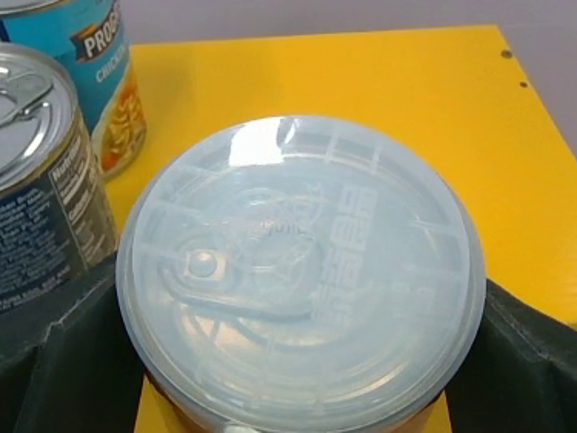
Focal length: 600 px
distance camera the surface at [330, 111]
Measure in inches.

14.5 inches.

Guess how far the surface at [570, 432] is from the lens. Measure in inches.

2.8 inches.

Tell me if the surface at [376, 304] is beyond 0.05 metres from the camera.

Yes.

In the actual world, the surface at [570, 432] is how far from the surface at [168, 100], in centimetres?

33.3 centimetres.

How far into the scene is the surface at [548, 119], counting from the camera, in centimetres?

36.6 centimetres.

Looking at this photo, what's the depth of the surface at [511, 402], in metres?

0.090 metres.

